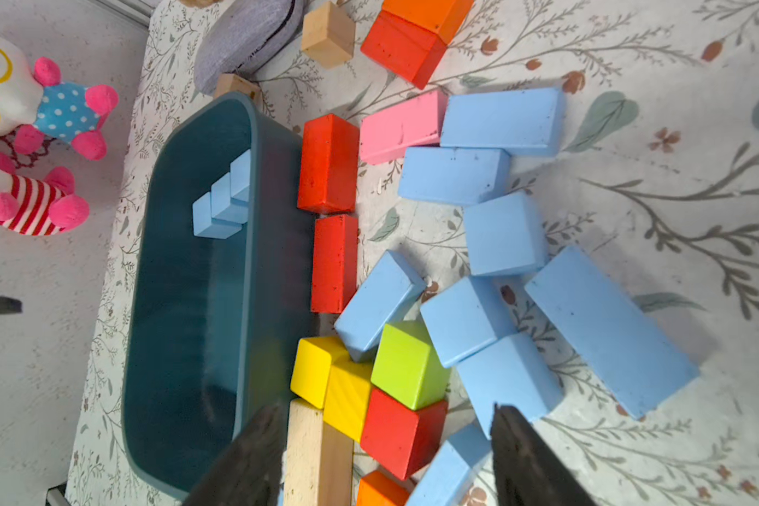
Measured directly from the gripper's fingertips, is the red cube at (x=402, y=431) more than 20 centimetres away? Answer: No.
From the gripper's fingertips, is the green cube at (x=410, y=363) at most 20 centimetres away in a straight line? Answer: Yes.
